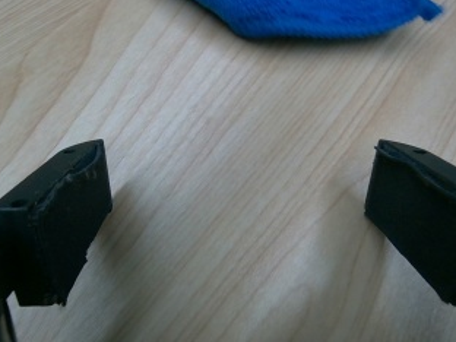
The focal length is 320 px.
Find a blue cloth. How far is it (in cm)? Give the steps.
Location: (329, 15)
Edges: (218, 14), (436, 14)
Apparent size = 436 - 218 = 218 px
True size: about 8.4 cm
Depth = focal length * true size / apparent size = 320 * 8.4 / 218 = 12.3 cm
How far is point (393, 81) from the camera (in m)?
0.121
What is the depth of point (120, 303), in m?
0.089
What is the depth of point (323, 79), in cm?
12.1
